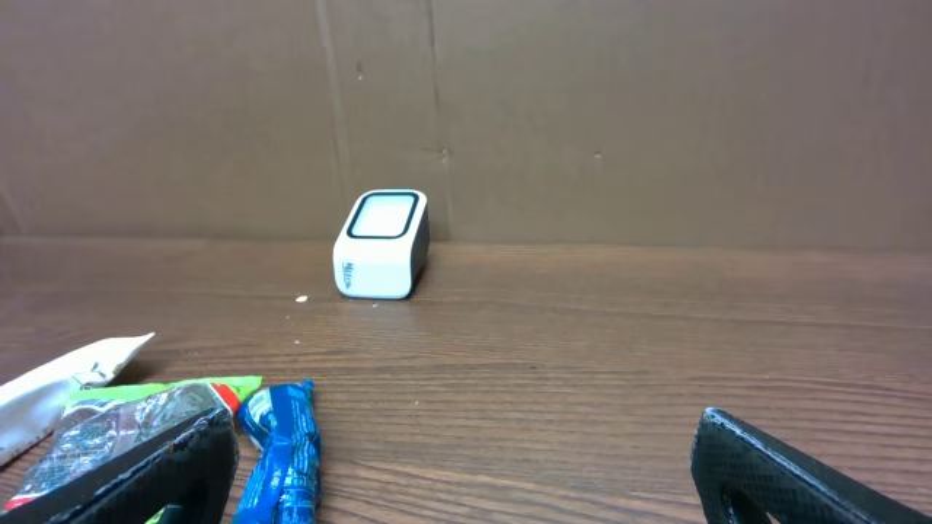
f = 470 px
What is the depth gap between the gripper fingertips and the white rounded-square plastic scanner, along the approach direction only?
[A] 39.7 cm
[B] 23.2 cm
A
How distant is the blue foil packet from the gripper fingertips?
[A] 20.8 cm
[B] 4.9 cm
[C] 10.1 cm
[D] 42.7 cm
A
left/right distance from the fingertips to the white rounded-square plastic scanner
[A] 9.0 cm left
[B] 9.0 cm right
A
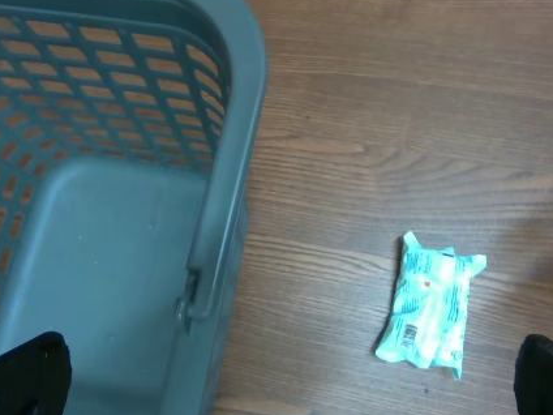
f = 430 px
What is the depth gap between the gripper fingertips and the green packet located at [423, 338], along the approach direction only?
[A] 5.4 cm
[B] 23.5 cm
[C] 11.3 cm
[D] 49.0 cm
B
How distant is the grey basket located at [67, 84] from the gripper fingertips?
[A] 55.9 cm
[B] 30.6 cm
B
left/right distance from the fingertips to the green packet
[A] 12.8 cm right
[B] 12.8 cm left
A
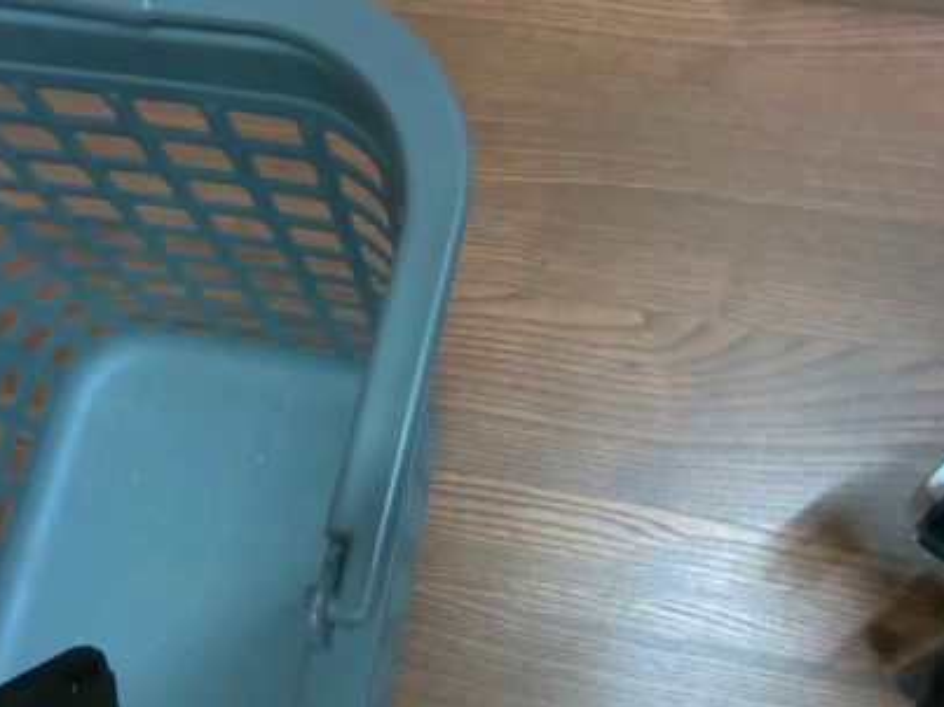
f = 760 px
What is the depth gap between the gripper fingertips and the grey basket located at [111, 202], along the approach direction only?
[A] 26.2 cm
[B] 39.5 cm
[C] 11.5 cm
[D] 17.4 cm
A
left/right distance from the fingertips to the grey basket
[A] 17.1 cm right
[B] 17.1 cm left
B
